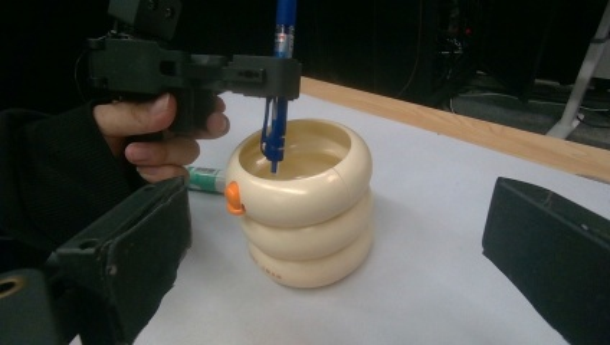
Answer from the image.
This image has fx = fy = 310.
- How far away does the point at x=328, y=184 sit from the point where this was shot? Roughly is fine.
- around 18 cm
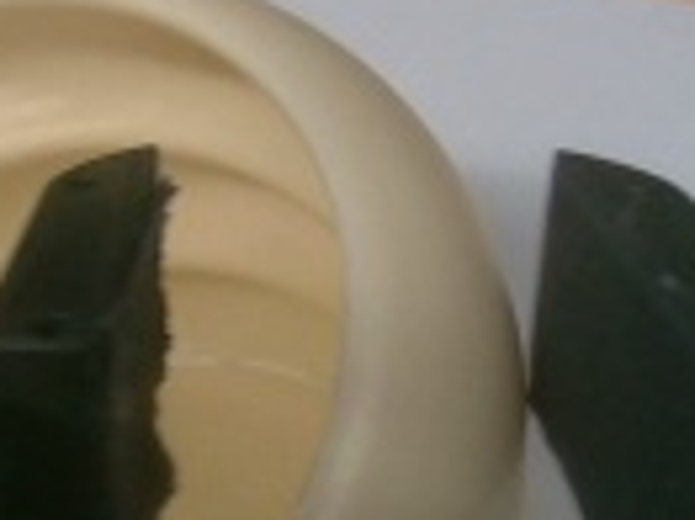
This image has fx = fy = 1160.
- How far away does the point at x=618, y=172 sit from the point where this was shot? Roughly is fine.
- around 10 cm
